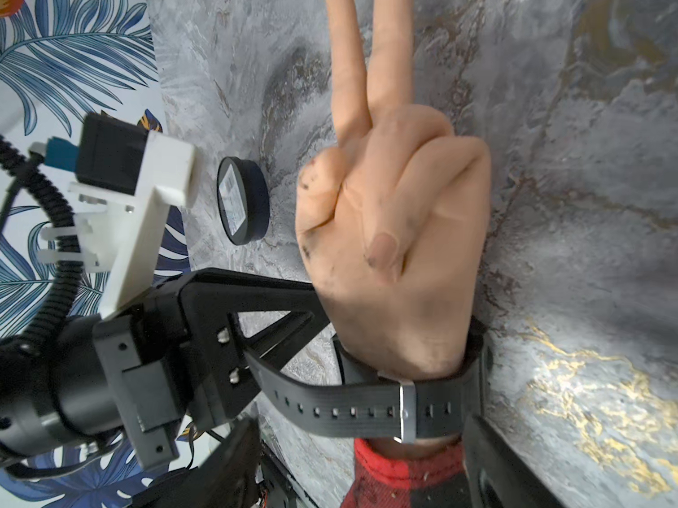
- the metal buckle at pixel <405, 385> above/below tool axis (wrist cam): Up: 4 mm
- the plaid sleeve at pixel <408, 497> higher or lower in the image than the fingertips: Lower
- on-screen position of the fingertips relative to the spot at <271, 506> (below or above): Above
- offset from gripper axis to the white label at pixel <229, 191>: Left: 136 mm; up: 14 mm
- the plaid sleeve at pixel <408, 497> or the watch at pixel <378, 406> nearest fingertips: The watch
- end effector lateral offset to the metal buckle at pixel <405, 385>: Right: 14 mm
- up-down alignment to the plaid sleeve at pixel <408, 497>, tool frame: Down: 57 mm
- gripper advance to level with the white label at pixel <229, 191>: 232 mm
